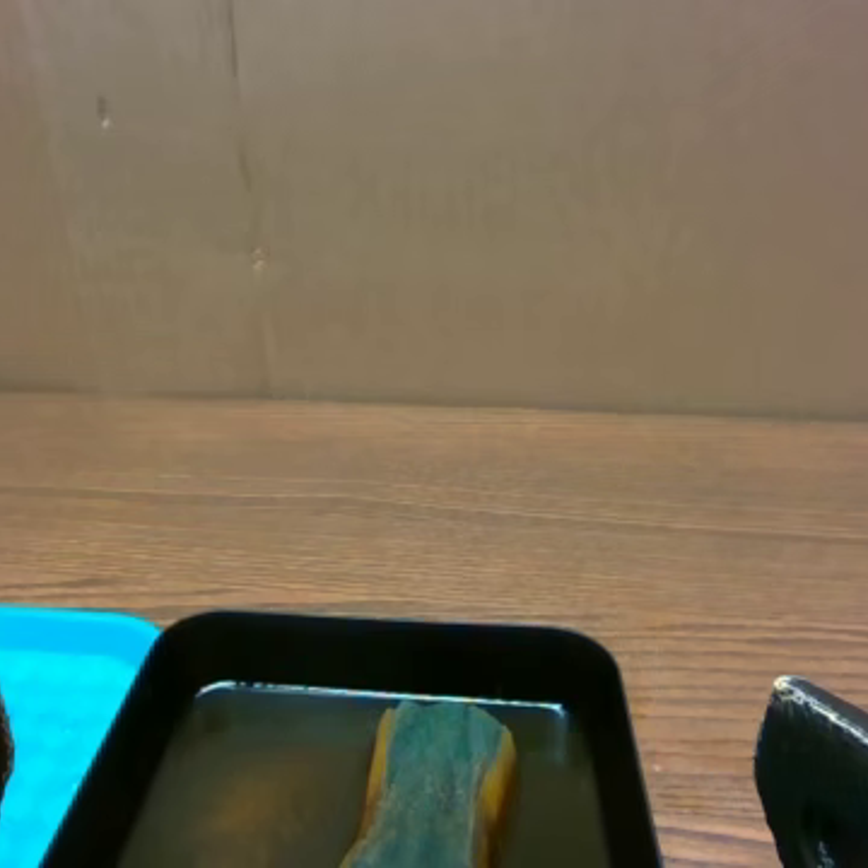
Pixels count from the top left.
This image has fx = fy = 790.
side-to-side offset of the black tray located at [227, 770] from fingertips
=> left 61 mm
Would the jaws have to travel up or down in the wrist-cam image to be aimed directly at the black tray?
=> down
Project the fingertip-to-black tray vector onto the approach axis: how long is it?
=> 152 mm
